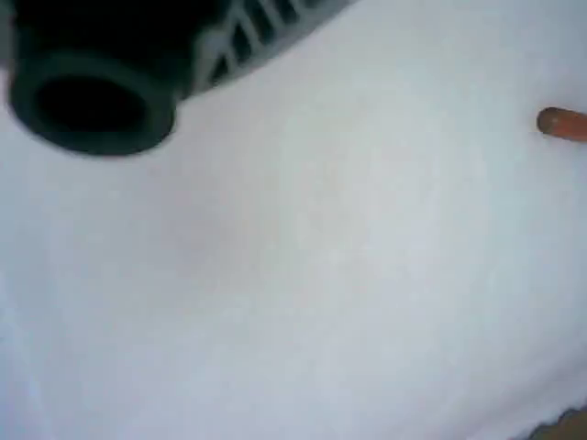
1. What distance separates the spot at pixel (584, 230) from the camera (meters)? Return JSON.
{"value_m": 0.189}
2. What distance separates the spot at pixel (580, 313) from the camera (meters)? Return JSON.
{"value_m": 0.181}
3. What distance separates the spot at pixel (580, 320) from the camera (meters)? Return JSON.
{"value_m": 0.180}
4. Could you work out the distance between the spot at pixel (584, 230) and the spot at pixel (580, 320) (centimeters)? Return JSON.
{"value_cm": 4.0}
